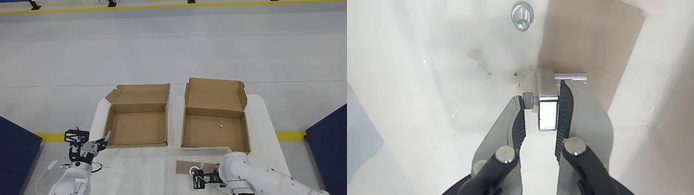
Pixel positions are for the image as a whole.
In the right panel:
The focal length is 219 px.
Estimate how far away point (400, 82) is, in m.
0.142
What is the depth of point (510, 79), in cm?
15.2
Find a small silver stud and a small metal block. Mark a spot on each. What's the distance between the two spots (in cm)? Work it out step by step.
Small silver stud: at (521, 15), depth ≈ 12.5 cm
Small metal block: at (548, 115), depth ≈ 12.5 cm
Offset across the image ≈ 6.0 cm
Depth offset = 12.5 - 12.5 = 0.0 cm
Distance = sqrt(offset across the image^2 + depth offset^2) = sqrt(6.0^2 + 0.0^2) = 6.0 cm
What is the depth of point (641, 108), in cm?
18.1
